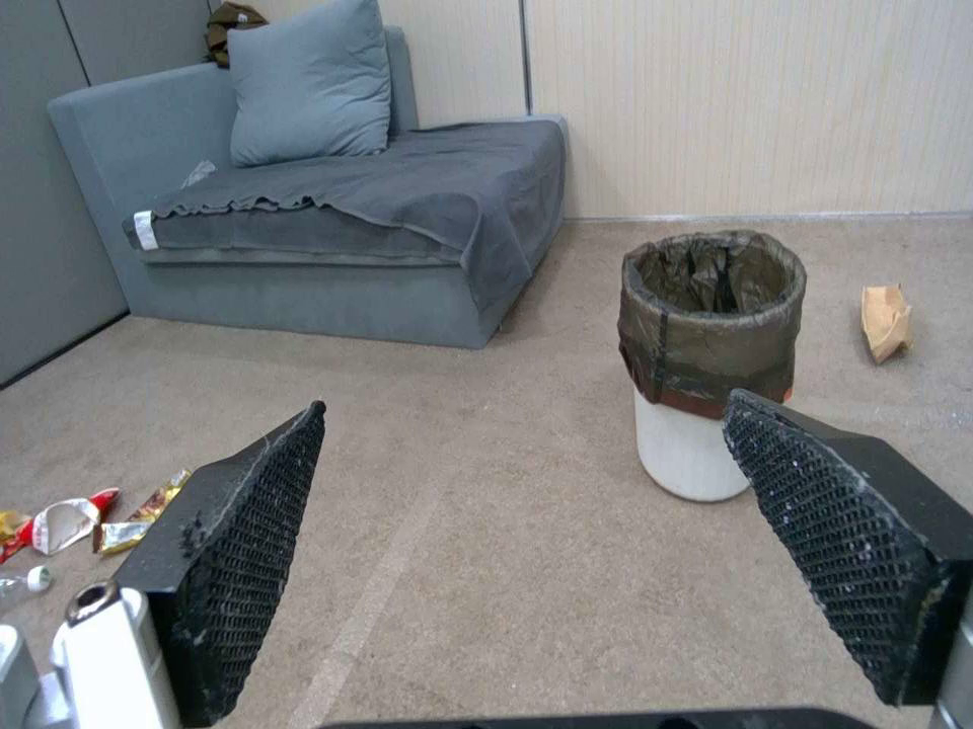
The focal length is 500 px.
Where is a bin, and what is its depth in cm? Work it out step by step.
Position in the image: (708, 354)
Opposite edges: (623, 359), (794, 371)
Size in pixels = sqrt((794 - 623)**2 + (371 - 359)**2) = 171 px
Real size ~ 23.5 cm
Distance from the camera = focal length * real size / size in pixels = 500 * 23.5 / 171 = 68.7 cm
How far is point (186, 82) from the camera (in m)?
1.726
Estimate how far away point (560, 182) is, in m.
1.578
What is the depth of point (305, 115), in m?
1.608
